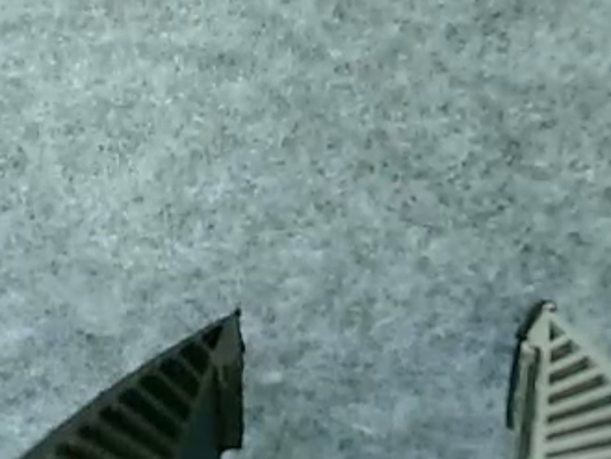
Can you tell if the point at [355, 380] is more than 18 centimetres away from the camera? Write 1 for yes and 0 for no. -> 0
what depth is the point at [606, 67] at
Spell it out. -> Twelve centimetres.
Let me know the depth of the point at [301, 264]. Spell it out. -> Thirteen centimetres.
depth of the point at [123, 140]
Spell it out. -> Fourteen centimetres.
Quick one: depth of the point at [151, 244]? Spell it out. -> Thirteen centimetres.
